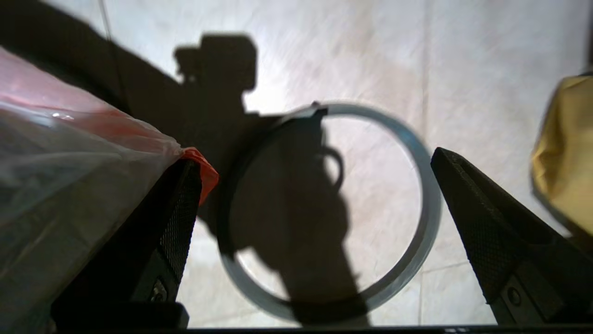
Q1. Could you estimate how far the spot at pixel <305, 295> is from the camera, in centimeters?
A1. The distance between the lens and the spot at pixel <305, 295> is 36.4 cm.

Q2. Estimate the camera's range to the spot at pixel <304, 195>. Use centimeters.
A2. The distance from the camera to the spot at pixel <304, 195> is 33.0 cm.

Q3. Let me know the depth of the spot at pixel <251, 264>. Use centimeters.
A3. From the viewpoint of this photo, the spot at pixel <251, 264> is 33.8 cm away.

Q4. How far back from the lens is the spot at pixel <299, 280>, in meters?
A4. From the lens, the spot at pixel <299, 280> is about 0.357 m away.

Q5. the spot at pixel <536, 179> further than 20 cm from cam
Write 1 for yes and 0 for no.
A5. 1

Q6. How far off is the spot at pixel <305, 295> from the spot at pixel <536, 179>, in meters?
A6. In the real scene, the spot at pixel <536, 179> and the spot at pixel <305, 295> are separated by 0.332 m, point to point.

